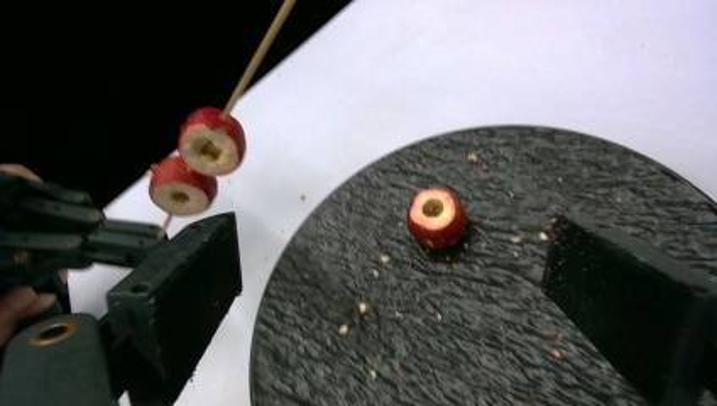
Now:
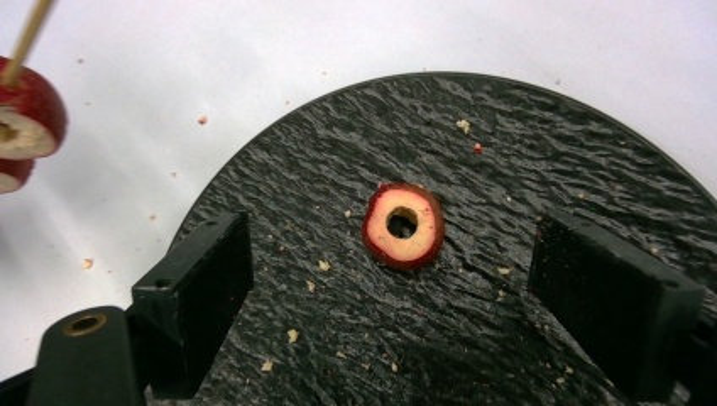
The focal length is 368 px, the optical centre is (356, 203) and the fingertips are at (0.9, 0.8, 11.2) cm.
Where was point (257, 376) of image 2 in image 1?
[337, 334]
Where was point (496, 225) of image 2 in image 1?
[508, 224]
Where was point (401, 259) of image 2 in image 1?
[432, 229]
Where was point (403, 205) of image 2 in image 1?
[433, 197]
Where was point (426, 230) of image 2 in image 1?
[449, 209]
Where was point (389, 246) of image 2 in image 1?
[424, 222]
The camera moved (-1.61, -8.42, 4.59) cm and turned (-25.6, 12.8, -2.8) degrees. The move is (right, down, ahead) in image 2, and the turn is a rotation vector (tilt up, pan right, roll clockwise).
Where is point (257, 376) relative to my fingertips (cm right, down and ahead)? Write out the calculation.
Same point in image 1: (337, 334)
Lens distortion: small
Without the rotation = (337, 334) rotated by (25.6, -12.8, 2.8) degrees = (252, 162)
Disparity in y = 162 - 376 = -214 px
Pixels from centre = 162 - 203 = -41 px
Depth = (focal length * move down - pixels from centre * move ahead) / disparity = (368 * (-8.42) - (-41) * 4.59) / (-214) = (-3098.56 - (-188.19)) / (-214) = -2910.37 / (-214) = 13.6 cm
Right of the camera = (x - centre x) * depth / focal length = (257 - 356) * 13.6 / 368 = -3.7 cm
Down from the camera = (y - centre y) * depth / focal length = (376 - 203) * 13.6 / 368 = 6.4 cm
Offset = (right, down, depth) - fingertips = (-3.7, 6.4, 13.6) - (0.9, 0.8, 11.2) = (-4.6, 5.6, 2.4) cm
Would the fingertips close on that exact spot? no
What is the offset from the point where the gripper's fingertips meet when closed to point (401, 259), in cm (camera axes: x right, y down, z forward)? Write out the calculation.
Same point in image 1: (432, 229)
Lens distortion: small
Without the rotation = (432, 229) rotated by (25.6, -12.8, 2.8) degrees = (353, 60)
Disparity in y = 60 - 259 = -199 px
Pixels from centre = 60 - 203 = -143 px
Depth = (focal length * move down - pixels from centre * move ahead) / disparity = (368 * (-8.42) - (-143) * 4.59) / (-199) = (-3098.56 - (-656.37)) / (-199) = -2442.19 / (-199) = 12.3 cm
Right of the camera = (x - centre x) * depth / focal length = (401 - 356) * 12.3 / 368 = 1.5 cm
Down from the camera = (y - centre y) * depth / focal length = (259 - 203) * 12.3 / 368 = 1.9 cm
Offset = (right, down, depth) - fingertips = (1.5, 1.9, 12.3) - (0.9, 0.8, 11.2) = (0.6, 1.1, 1.1) cm
Would the fingertips close on that exact spot? maybe
